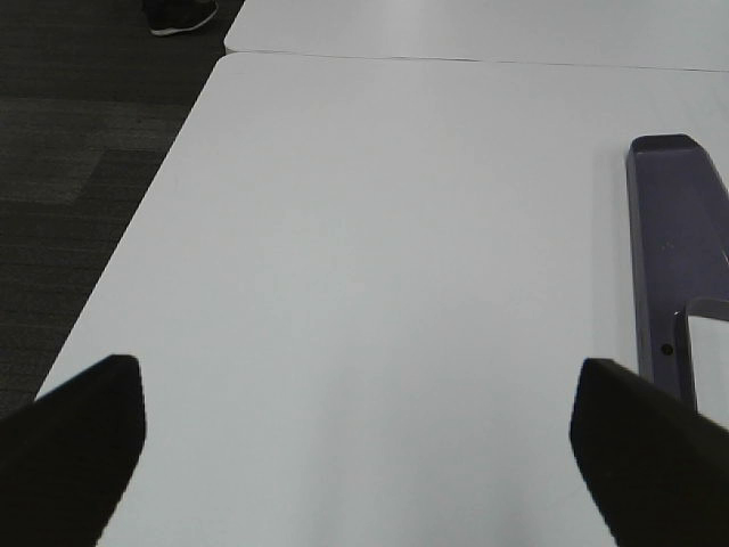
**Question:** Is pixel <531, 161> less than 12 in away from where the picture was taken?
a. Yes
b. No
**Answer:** b

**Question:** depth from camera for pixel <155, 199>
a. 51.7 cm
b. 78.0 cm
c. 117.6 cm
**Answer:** a

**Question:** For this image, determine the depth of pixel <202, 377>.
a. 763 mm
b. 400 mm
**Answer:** b

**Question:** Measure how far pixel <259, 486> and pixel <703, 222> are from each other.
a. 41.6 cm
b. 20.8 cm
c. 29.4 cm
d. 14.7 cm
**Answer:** a

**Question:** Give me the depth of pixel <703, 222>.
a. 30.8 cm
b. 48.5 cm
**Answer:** b

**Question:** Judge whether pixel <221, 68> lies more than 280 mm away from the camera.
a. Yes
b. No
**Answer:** a

